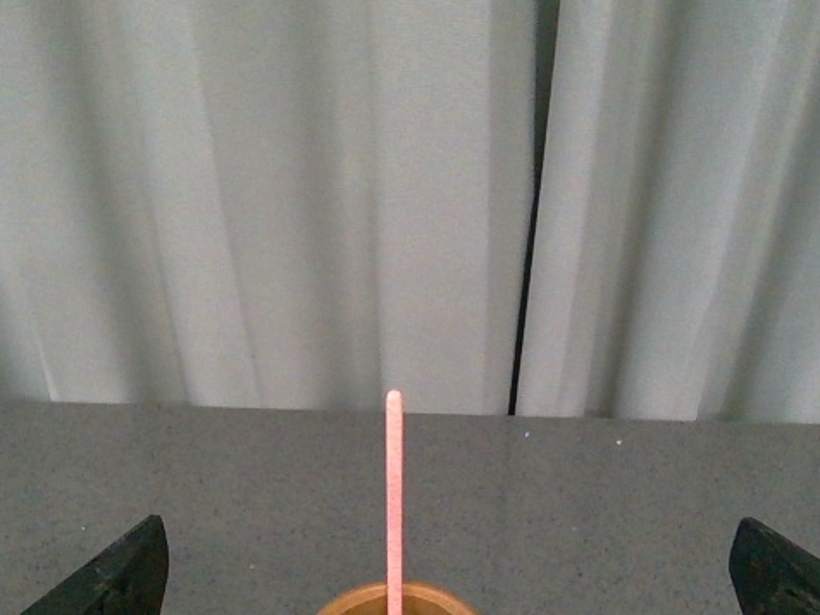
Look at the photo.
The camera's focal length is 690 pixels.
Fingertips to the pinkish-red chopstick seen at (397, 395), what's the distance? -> Roughly 19.4 cm.
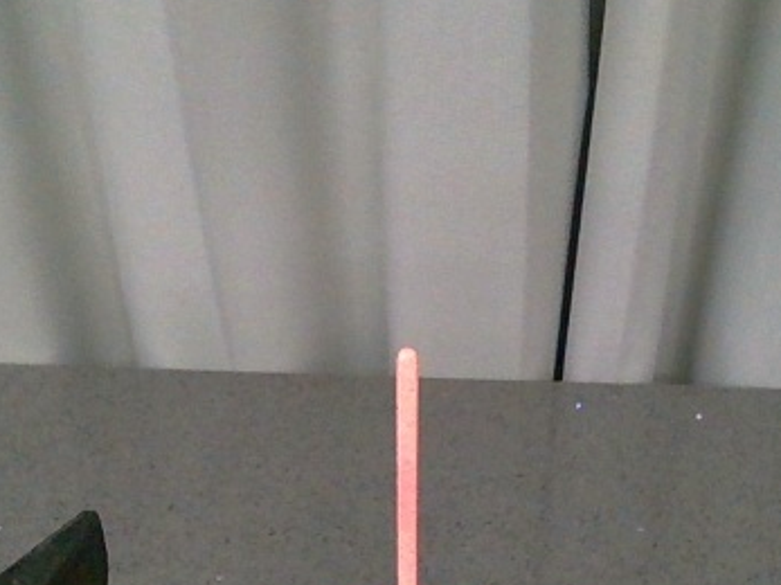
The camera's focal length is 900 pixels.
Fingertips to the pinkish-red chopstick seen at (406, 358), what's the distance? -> Roughly 18.8 cm.
